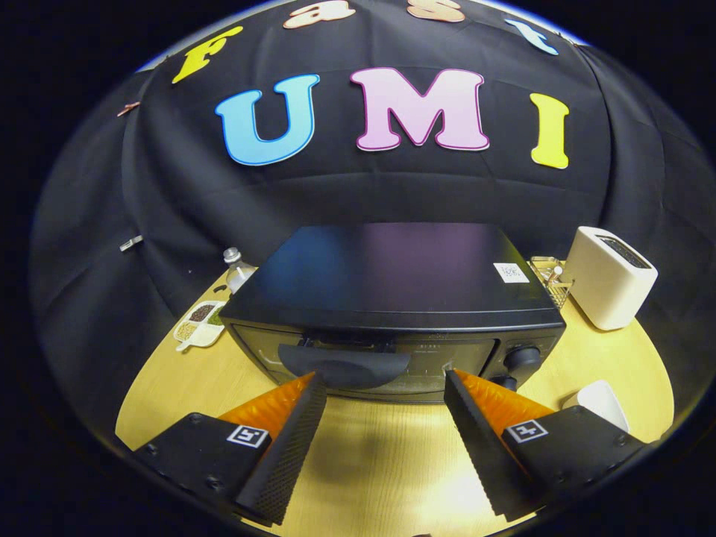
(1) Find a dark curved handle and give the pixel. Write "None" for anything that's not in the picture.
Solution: (345, 367)
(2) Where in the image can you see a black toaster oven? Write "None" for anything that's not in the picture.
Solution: (393, 280)
